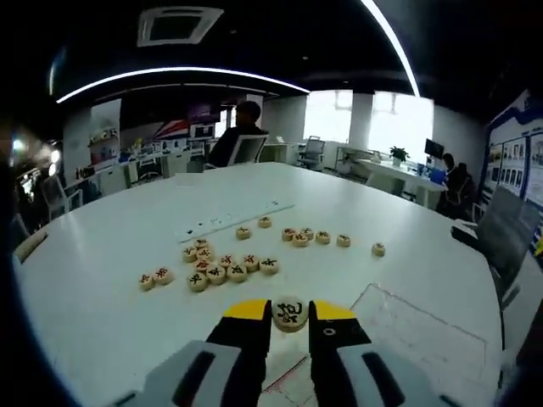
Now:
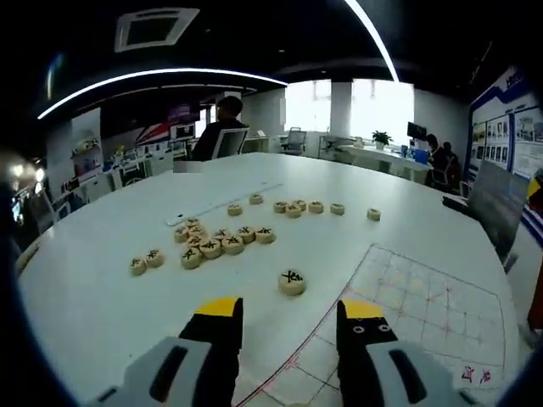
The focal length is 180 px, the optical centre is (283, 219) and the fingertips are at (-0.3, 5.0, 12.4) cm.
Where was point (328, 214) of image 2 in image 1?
[334, 246]
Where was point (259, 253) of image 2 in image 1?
[261, 285]
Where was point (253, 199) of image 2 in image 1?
[262, 223]
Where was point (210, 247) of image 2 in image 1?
[216, 274]
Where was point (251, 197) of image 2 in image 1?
[260, 221]
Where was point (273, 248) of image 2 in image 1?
[276, 281]
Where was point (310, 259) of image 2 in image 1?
[309, 294]
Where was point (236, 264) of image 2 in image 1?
[239, 293]
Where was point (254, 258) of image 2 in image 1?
[257, 289]
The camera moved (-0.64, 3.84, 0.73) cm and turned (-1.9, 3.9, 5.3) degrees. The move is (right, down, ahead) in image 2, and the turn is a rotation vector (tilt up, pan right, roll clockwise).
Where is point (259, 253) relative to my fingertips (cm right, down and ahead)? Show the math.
Same point in image 1: (261, 285)
Lens distortion: too large to triangulate
Estimated depth ≈ 21.2 cm
Right of the camera ≈ -3.0 cm
Down from the camera ≈ 4.2 cm
Offset = (right, down, depth) - fingertips = (-3.0, 4.2, 21.2) - (-0.3, 5.0, 12.4) = (-2.7, -0.8, 8.8) cm
Between the fingers? no
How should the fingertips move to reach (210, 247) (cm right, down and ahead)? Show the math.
Same point in image 1: (216, 274)
Lens distortion: too large to triangulate
Estimated depth ≈ 20.2 cm
Right of the camera ≈ -8.8 cm
Down from the camera ≈ 3.4 cm
Offset = (right, down, depth) - fingertips = (-8.8, 3.4, 20.2) - (-0.3, 5.0, 12.4) = (-8.5, -1.6, 7.8) cm
Between the fingers? no
